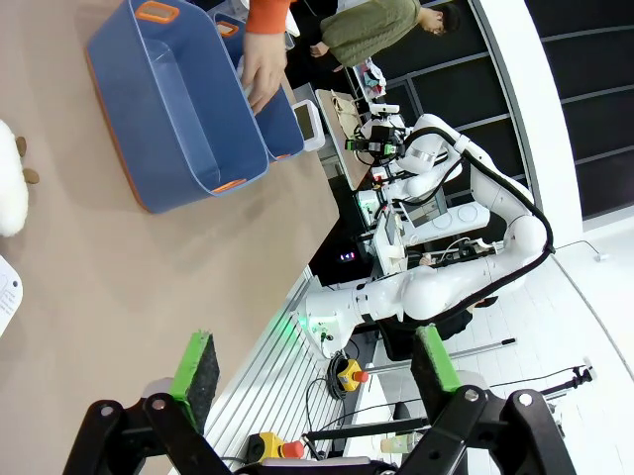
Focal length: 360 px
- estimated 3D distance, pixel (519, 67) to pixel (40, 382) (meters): 3.84
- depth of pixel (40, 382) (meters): 0.22
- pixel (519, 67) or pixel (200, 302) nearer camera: pixel (200, 302)
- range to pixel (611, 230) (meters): 3.11
